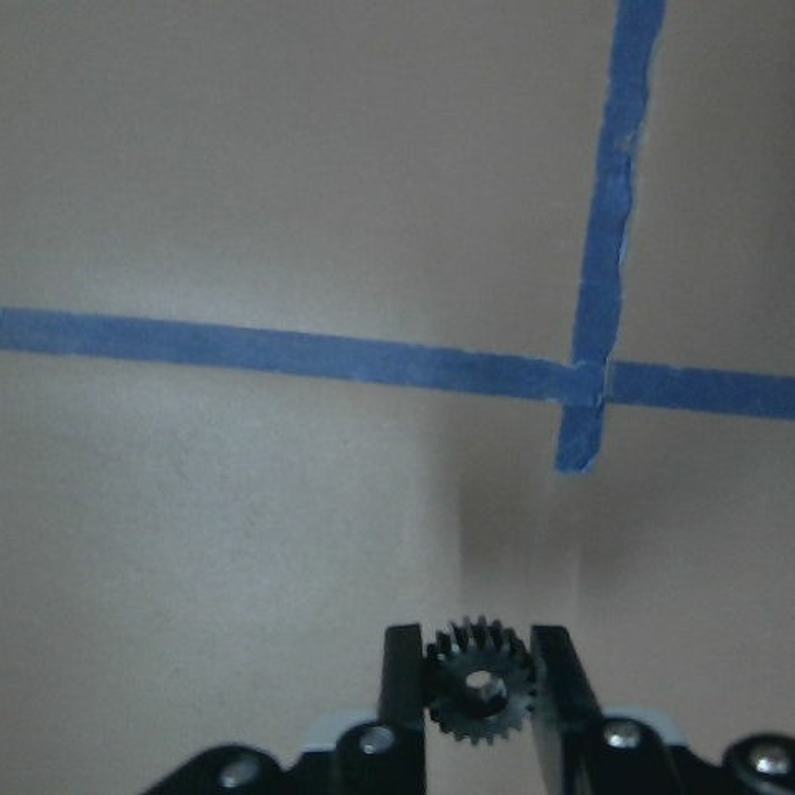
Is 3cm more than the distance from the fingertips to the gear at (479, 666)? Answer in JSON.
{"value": true}
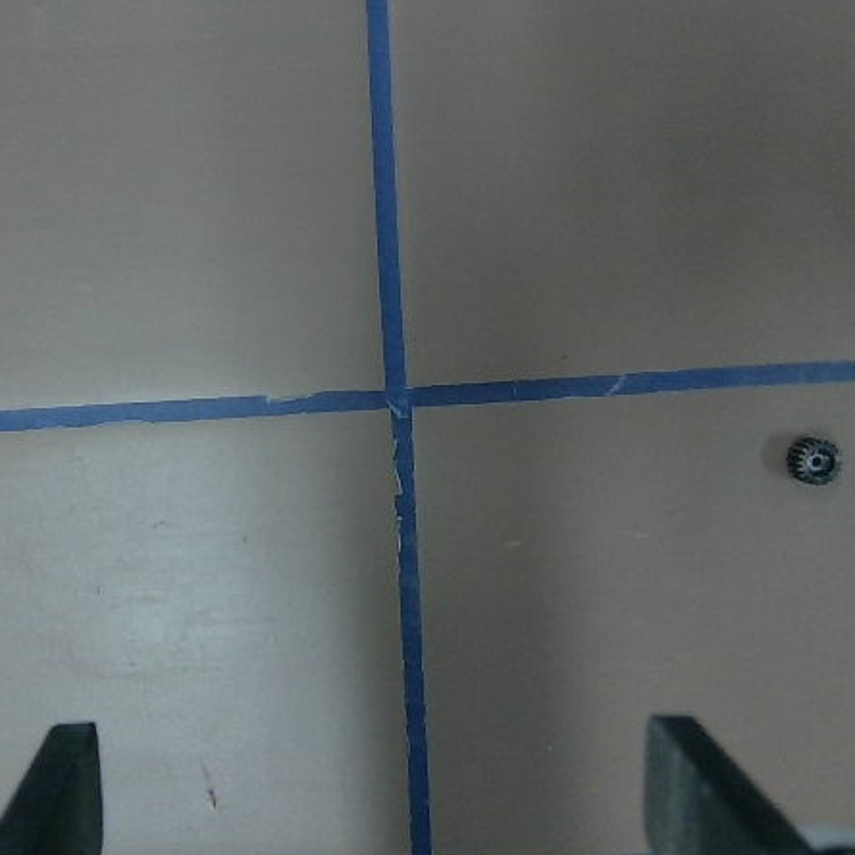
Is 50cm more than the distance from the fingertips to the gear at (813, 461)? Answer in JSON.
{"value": true}
